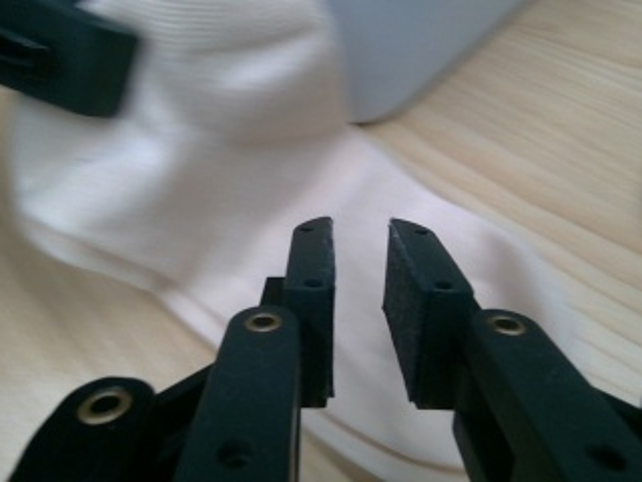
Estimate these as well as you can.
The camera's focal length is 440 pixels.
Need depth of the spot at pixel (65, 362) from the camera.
138 mm
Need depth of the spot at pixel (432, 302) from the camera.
68 mm
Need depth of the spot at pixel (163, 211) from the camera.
113 mm
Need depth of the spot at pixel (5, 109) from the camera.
201 mm
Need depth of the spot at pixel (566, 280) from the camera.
146 mm
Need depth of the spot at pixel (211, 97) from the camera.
113 mm
